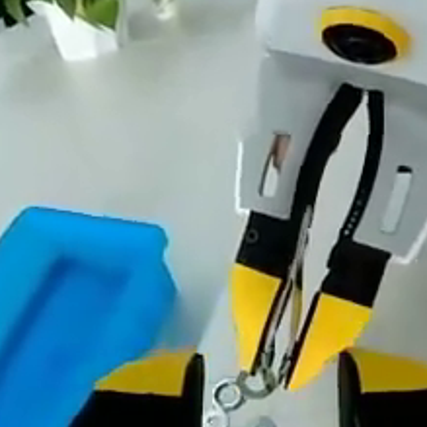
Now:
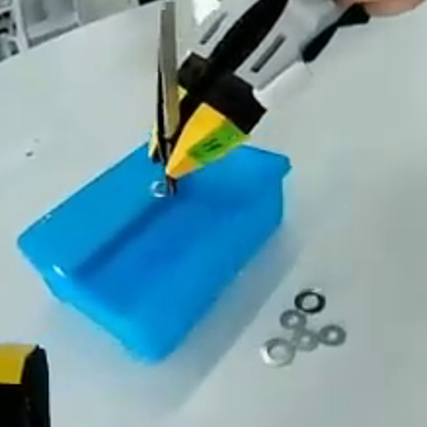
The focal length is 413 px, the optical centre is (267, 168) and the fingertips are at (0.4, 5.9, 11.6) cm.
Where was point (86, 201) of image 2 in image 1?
out of view
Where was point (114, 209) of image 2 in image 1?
out of view
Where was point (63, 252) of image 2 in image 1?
out of view
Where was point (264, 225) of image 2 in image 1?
[152, 314]
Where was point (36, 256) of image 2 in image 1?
out of view
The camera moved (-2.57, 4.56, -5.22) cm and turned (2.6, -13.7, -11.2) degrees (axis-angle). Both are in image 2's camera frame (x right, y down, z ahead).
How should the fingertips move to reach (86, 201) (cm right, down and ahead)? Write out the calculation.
Match in image 1: out of view, so can't triangulate
Depth by eye ≈ 28.1 cm
Right of the camera ≈ -13.2 cm
Down from the camera ≈ 2.4 cm
Offset = (right, down, depth) − fingertips = (-13.2, 2.4, 28.1) − (0.4, 5.9, 11.6) = (-13.6, -3.5, 16.5) cm
Would closing now pinch that exact spot? no
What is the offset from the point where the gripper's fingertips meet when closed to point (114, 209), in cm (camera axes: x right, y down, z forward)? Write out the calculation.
Match in image 1: out of view, so can't triangulate
Depth by eye ≈ 30.4 cm
Right of the camera ≈ -11.9 cm
Down from the camera ≈ 3.2 cm
Offset = (right, down, depth) − fingertips = (-11.9, 3.2, 30.4) − (0.4, 5.9, 11.6) = (-12.3, -2.7, 18.8) cm
Would closing now pinch that exact spot? no
